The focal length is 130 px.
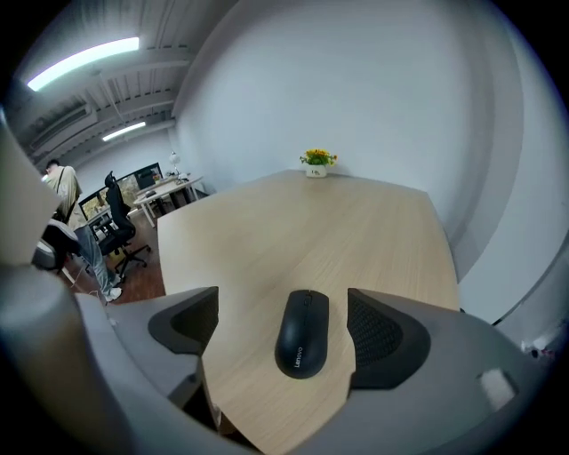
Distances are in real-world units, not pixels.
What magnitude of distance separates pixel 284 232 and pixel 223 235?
170 millimetres

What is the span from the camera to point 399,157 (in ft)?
1.813

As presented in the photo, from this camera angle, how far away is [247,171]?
4.948 feet

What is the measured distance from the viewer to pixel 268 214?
439 mm

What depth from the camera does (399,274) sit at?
0.197 m

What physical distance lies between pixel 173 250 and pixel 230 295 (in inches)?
10.10

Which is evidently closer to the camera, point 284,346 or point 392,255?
point 284,346

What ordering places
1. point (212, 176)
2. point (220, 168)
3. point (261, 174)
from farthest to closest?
1. point (212, 176)
2. point (220, 168)
3. point (261, 174)

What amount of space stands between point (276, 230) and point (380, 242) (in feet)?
0.862

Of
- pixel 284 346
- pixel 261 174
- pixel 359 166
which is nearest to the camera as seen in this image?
pixel 284 346

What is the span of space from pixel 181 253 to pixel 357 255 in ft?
1.402

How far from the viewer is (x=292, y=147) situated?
984 millimetres

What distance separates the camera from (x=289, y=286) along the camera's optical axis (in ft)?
0.702

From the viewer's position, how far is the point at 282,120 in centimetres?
90.8

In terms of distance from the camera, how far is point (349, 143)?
70.2cm

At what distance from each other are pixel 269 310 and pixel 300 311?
0.058 metres

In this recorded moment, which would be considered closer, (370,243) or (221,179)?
(370,243)

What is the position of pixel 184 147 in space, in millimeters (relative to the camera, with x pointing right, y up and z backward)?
(-2771, 2171, -2902)

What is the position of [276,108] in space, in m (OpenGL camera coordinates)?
(-0.067, 0.950, -0.882)

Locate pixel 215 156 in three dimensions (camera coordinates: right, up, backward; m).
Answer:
(-1.108, 1.118, -1.886)

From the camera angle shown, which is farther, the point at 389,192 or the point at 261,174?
the point at 261,174

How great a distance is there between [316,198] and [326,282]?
37.0cm

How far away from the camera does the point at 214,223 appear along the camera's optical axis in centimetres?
42.3
